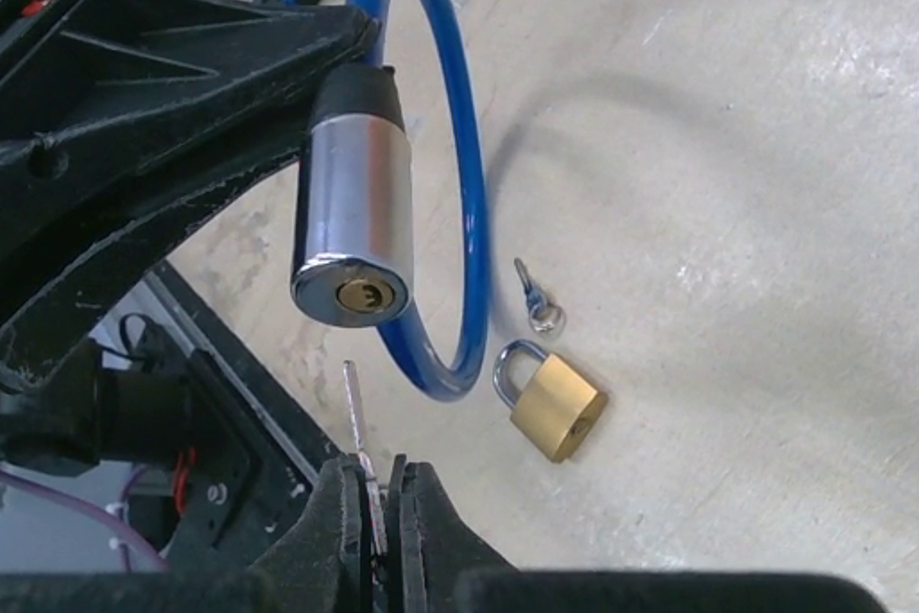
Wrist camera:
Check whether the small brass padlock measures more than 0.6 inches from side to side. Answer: Yes
